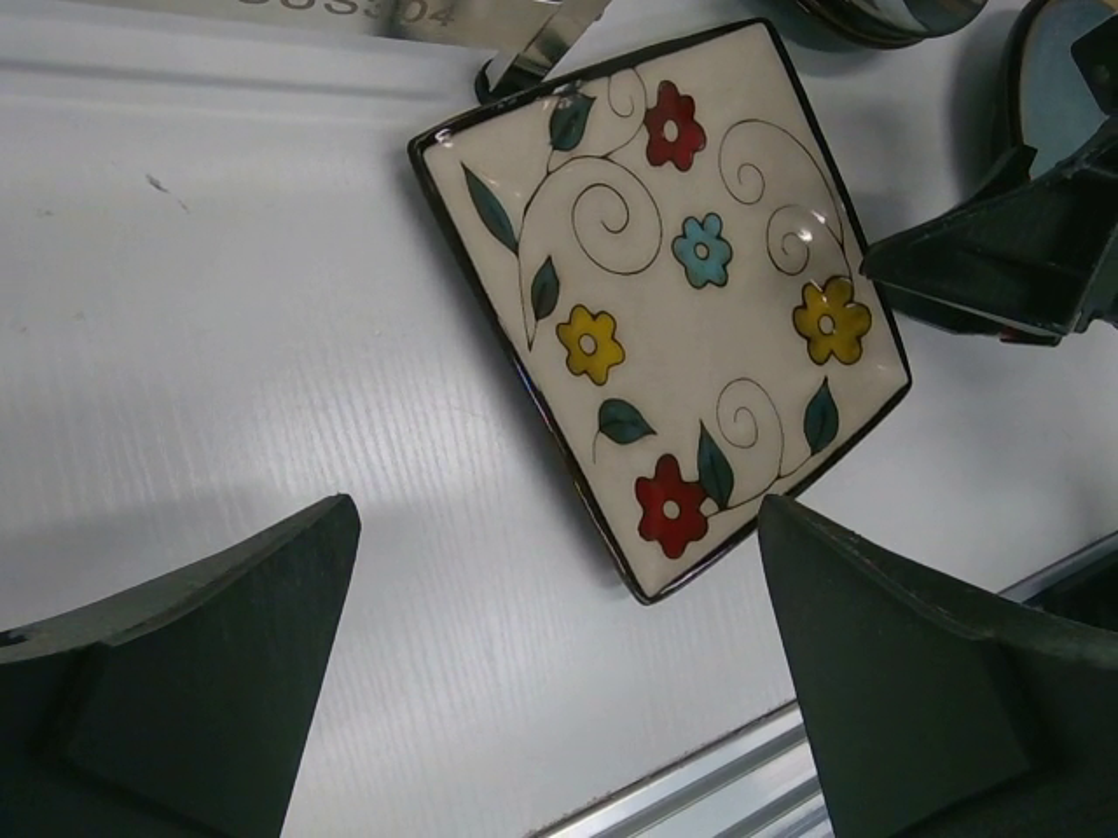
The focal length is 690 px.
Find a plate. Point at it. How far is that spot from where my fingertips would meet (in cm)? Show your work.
Where the fingertips would meet: at (556, 508), depth ≈ 14.9 cm
Plate: at (673, 299), depth ≈ 31.7 cm
Ahead = object depth − fingertip depth = 31.7 − 14.9 = 16.8 cm
Right of the fingertips ≈ 5.2 cm
Down from the fingertips ≈ -7.7 cm
Straight-line distance = √(ahead² + right² + down²) = √(16.8² + 5.2² + (-7.7)²) = 19.2 cm
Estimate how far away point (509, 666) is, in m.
0.282
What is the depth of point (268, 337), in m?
0.243
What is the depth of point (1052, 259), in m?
0.279
